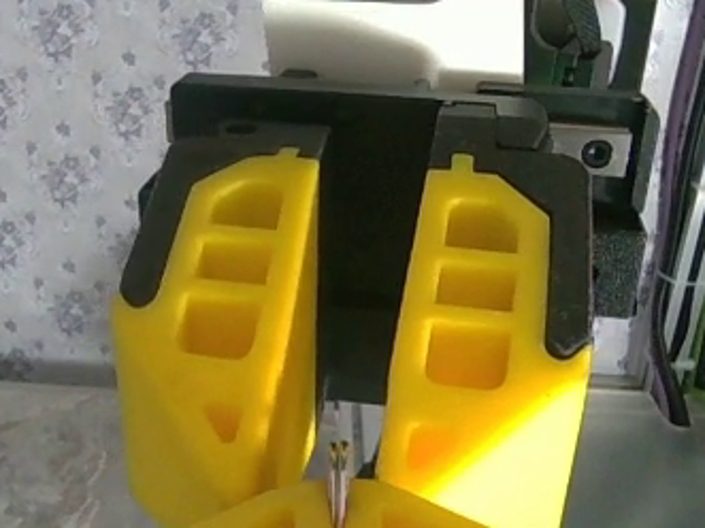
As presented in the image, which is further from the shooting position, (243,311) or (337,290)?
(337,290)

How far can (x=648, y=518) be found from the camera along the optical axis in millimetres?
631

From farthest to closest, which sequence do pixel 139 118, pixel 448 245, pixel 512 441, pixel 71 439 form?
1. pixel 139 118
2. pixel 71 439
3. pixel 448 245
4. pixel 512 441

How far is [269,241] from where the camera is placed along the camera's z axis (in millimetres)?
124

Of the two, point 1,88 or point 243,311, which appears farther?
point 1,88

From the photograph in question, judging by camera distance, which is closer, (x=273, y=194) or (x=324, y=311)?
(x=273, y=194)

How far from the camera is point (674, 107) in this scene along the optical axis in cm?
69.4

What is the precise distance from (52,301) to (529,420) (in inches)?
28.85

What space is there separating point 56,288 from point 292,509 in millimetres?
732

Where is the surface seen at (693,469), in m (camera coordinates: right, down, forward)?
(0.273, 0.164, 0.686)

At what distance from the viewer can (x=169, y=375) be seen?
10.8 cm

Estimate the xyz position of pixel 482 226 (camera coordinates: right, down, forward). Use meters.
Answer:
(0.020, -0.006, 0.131)

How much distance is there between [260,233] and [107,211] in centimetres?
64.6

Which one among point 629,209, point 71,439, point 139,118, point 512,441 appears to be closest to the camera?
point 512,441

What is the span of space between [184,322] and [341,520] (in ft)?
0.15

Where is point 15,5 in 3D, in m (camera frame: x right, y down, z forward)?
(-0.275, -0.212, 0.661)

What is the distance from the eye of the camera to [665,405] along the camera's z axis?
0.76 meters

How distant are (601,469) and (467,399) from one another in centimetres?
62.1

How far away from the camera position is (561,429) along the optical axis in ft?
0.35

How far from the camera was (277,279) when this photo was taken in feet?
0.39

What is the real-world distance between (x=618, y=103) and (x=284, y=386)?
91 mm

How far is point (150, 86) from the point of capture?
0.69 meters

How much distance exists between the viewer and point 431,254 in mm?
122
